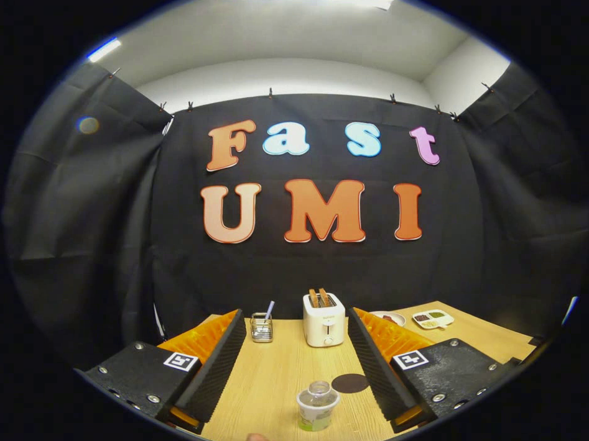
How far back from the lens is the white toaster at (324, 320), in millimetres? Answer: 509 millimetres.
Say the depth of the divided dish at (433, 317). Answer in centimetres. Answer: 57.3 centimetres.
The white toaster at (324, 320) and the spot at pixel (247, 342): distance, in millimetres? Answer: 282 millimetres.
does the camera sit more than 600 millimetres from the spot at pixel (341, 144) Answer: Yes.
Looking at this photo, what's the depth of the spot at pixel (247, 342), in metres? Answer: 0.545 metres.
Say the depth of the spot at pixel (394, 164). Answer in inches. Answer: 34.5 inches.
